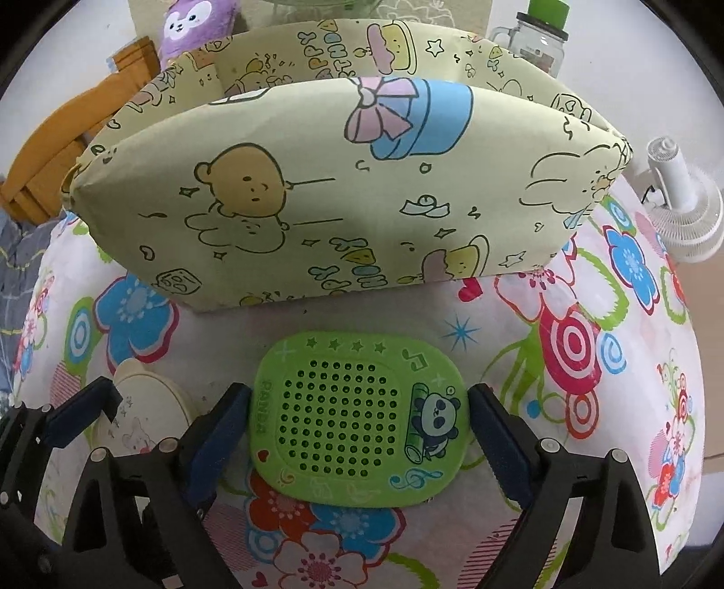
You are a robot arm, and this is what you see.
Operator: In terms of distance from the camera, does pixel (255, 447) exceed pixel (245, 337)?
Robot: no
Operator: Where along the depth axis is pixel (244, 511), counting from the camera in mm?
Robot: 91 mm
Operator: Find the depth of pixel (294, 251). (in mm)
Robot: 89 mm
Operator: Compute the depth of pixel (384, 272) in camera coordinates. (in mm)
Robot: 112 mm
Operator: How far is pixel (305, 542) from me, looking through this camera in mm?
Robot: 87 mm
Operator: What's the distance from my viewpoint to pixel (291, 233) in mm?
Robot: 80 mm
